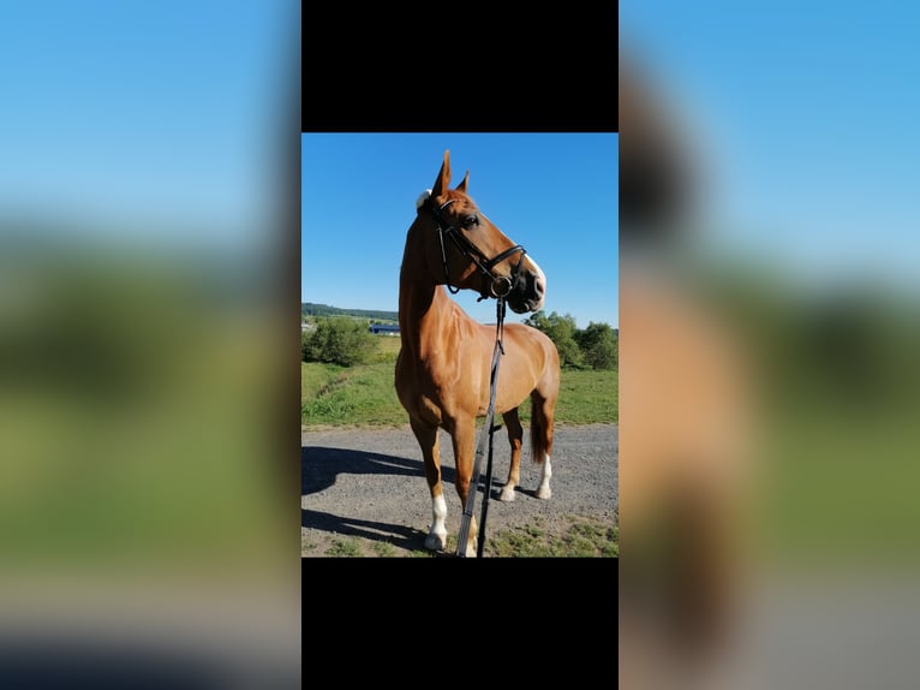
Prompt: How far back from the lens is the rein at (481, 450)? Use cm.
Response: Its depth is about 215 cm.

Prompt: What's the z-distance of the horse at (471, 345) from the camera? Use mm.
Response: Maybe 3084 mm.

